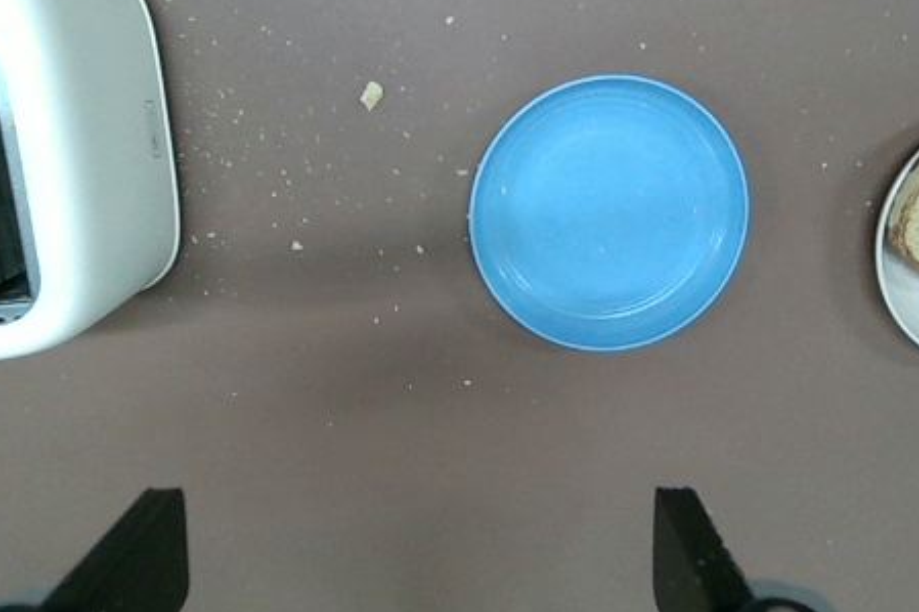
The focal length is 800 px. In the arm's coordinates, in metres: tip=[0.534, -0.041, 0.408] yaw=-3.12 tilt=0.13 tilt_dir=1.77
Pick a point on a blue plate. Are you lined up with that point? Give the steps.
Blue plate: at (610, 195)
Spot straight below the gripper: (445, 169)
Error right in the picture ≈ 0.121 m
Error up in the picture ≈ -0.022 m
Picture right, in the arm's axes = (cos(yaw), sin(yaw)) = (cos(-3.12), sin(-3.12)) = (-1.000, -0.022)
Picture up, in the arm's axes = (-sin(yaw), cos(yaw)) = (0.022, -1.000)
Move = error right × picture right + error up × picture up = 0.121 × (-1.000, -0.022) + (-0.022) × (0.022, -1.000) = (-0.121, 0.019) m
Target = tip + move = (0.534, -0.041) + (-0.121, 0.019) = (0.413, -0.022) m
Length of the move = √((-0.121)² + 0.019²) = 0.122 m
Lined up (within 0.02 m)? 0.122 ≥ 0.02, so no
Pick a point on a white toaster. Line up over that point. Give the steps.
White toaster: at (23, 44)
Spot straight below the gripper: (445, 169)
Error right in the picture ≈ -0.207 m
Error up in the picture ≈ 0.096 m
Picture right, in the arm's axes = (cos(yaw), sin(yaw)) = (cos(-3.12), sin(-3.12)) = (-1.000, -0.022)
Picture up, in the arm's axes = (-sin(yaw), cos(yaw)) = (0.022, -1.000)
Move = error right × picture right + error up × picture up = -0.207 × (-1.000, -0.022) + 0.096 × (0.022, -1.000) = (0.209, -0.091) m
Target = tip + move = (0.534, -0.041) + (0.209, -0.091) = (0.743, -0.132) m
Length of the move = √(0.209² + (-0.091)²) = 0.228 m
Lined up to begin with (within 0.02 m)? 0.228 ≥ 0.02, so no
